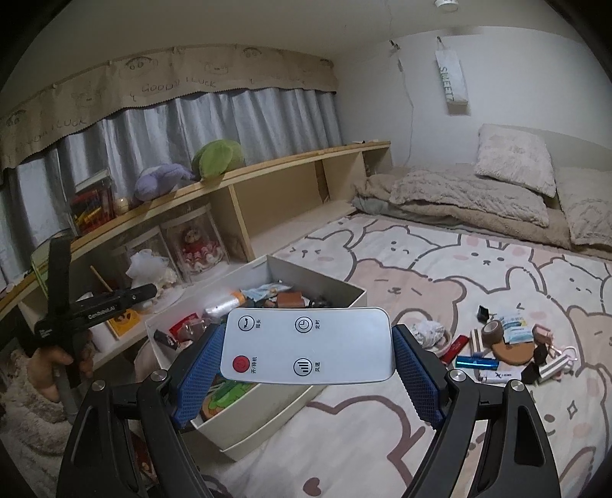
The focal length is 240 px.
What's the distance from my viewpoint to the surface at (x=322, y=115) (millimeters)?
1209mm
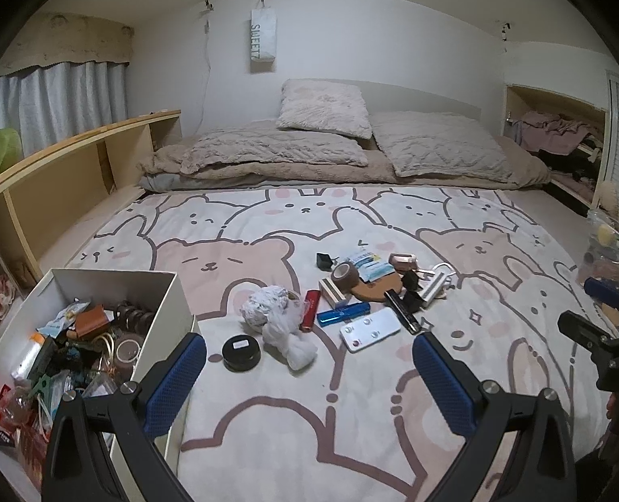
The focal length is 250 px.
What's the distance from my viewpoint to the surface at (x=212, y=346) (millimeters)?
301mm
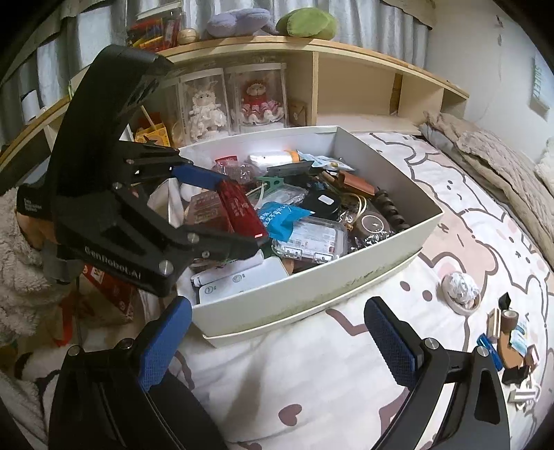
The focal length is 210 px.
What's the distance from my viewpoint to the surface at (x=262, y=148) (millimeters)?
343mm
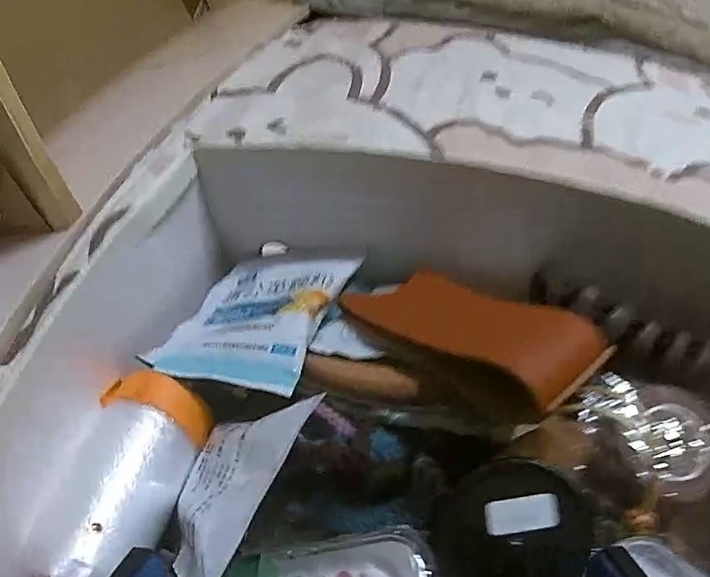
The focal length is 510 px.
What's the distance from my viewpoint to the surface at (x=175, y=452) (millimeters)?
166mm
